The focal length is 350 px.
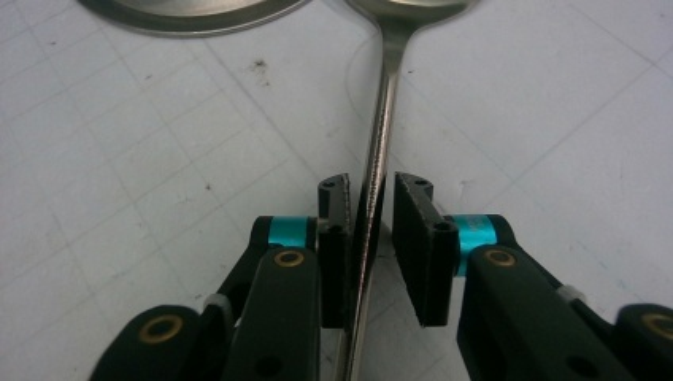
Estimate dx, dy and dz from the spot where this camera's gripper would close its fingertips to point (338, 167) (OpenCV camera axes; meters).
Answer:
(-0.008, -0.014, 0.006)

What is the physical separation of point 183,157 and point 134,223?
0.089ft

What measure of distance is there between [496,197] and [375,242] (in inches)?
1.84

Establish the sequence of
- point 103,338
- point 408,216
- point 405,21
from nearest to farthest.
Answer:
point 408,216 < point 103,338 < point 405,21

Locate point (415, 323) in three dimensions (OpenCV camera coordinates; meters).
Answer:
(0.023, 0.039, 0.101)

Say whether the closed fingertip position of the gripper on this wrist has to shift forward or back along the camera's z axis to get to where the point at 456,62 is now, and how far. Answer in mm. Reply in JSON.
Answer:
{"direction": "forward", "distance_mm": 18}

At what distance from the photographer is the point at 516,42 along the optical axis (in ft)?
0.44

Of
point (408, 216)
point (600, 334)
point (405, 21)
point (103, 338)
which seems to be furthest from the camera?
point (405, 21)

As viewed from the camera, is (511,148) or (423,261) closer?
(423,261)

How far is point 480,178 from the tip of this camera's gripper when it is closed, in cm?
4.1

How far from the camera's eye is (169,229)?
0.11 metres

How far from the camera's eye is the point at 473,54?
0.13 m

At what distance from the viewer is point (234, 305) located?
0.229 feet

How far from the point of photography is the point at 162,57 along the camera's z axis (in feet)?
0.45

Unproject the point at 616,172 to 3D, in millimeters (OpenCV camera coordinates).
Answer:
(93, -6, 114)

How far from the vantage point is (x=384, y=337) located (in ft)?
0.33

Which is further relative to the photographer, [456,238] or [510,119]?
[510,119]

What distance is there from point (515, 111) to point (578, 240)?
0.157 feet

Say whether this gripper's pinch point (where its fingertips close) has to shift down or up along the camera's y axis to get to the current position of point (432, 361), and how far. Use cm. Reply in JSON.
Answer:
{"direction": "down", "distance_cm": 4.2}

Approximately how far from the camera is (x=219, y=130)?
0.12m

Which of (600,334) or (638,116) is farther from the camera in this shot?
(638,116)

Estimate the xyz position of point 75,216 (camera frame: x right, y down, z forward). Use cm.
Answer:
(-8.8, 0.9, 11.6)

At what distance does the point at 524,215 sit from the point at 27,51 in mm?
201

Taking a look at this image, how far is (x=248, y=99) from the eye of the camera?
0.423ft

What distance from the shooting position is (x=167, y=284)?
0.11m
